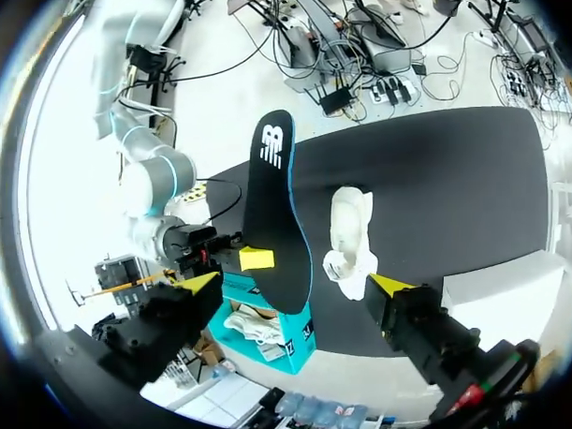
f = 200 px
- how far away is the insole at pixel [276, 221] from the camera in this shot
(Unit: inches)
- Approx. 8.9 in
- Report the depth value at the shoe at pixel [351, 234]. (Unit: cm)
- Approx. 38.7 cm
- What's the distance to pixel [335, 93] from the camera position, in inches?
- Approx. 40.1 in
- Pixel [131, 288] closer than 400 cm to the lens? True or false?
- True
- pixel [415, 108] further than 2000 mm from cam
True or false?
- False
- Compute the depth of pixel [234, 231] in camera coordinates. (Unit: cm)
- Approx. 71.5 cm
